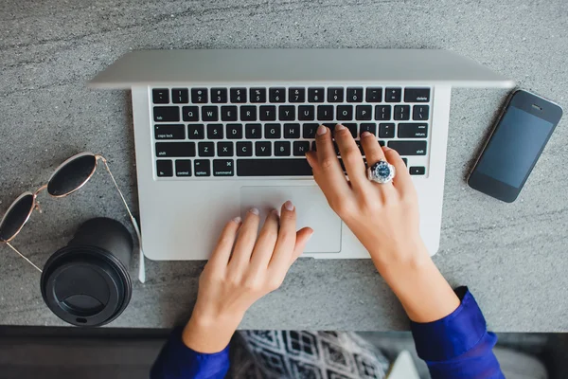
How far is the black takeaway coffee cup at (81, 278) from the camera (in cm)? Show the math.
Edges: (93, 217), (93, 326)
Actual size parallel to the image plane ≈ 14.0 cm
Size in the image = 326 − 217 = 109 px
Focal length ≈ 480 px
Distance = focal length × actual size ÷ size in the image = 480 × 14.0 ÷ 109 = 61.7 cm
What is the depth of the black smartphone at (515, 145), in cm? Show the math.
Edges: (539, 96), (488, 195)
Actual size parallel to the image plane ≈ 16.6 cm
Size in the image = √((539 − 488)² + (195 − 96)²) = 111 px
Distance = focal length × actual size ÷ size in the image = 480 × 16.6 ÷ 111 = 71.8 cm
